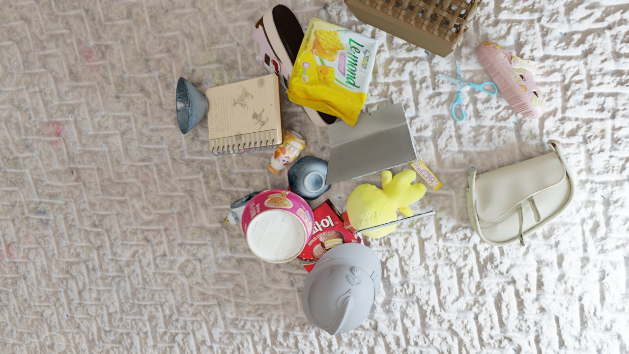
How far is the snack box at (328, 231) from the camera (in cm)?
112.4
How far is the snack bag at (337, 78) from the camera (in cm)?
94.8
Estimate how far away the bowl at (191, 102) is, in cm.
110.0
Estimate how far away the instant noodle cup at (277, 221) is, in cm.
105.8
